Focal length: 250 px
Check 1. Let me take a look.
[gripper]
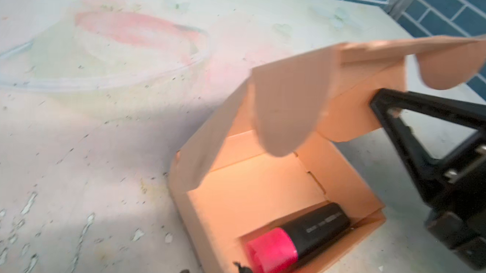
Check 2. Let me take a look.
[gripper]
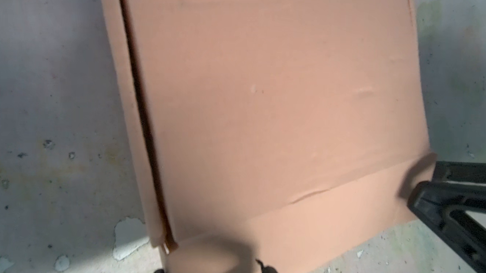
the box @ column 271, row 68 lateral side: Right
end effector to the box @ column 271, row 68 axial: 36 mm
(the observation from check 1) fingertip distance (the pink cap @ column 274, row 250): 106 mm
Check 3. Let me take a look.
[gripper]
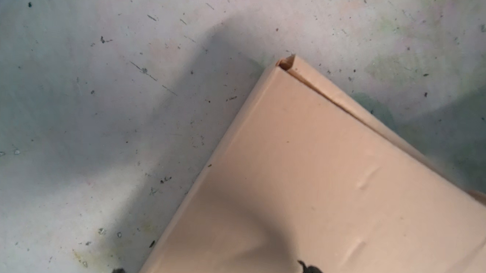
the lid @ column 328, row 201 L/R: Right
